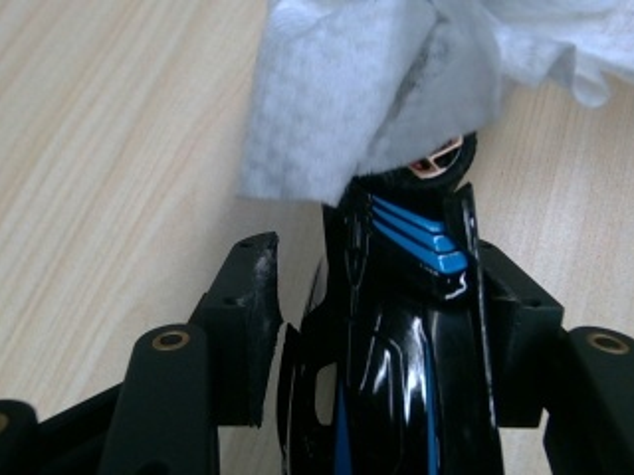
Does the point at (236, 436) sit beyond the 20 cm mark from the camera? no
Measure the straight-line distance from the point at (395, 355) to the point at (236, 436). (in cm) 6.3 cm
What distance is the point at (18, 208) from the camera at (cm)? 14.8 cm
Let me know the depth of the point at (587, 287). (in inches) 5.0 in
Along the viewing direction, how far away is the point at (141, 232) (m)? 0.142 m
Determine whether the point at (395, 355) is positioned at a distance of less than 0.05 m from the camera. no
